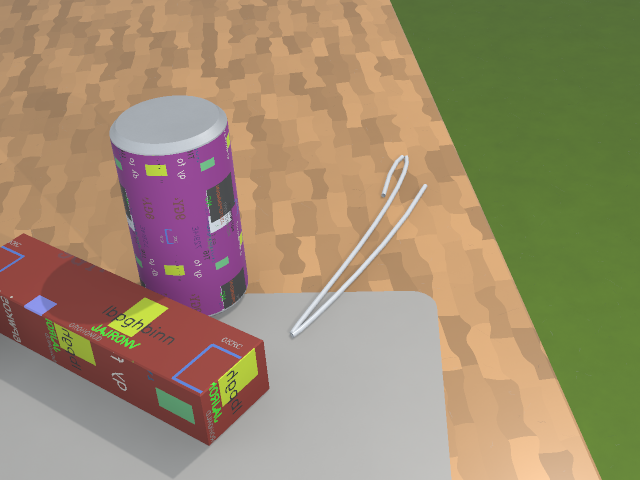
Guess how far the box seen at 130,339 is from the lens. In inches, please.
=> approx. 20 in
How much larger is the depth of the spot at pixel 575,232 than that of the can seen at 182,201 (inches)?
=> approx. 45 in
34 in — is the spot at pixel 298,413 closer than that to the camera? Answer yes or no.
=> yes
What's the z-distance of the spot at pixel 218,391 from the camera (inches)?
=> approx. 19 in
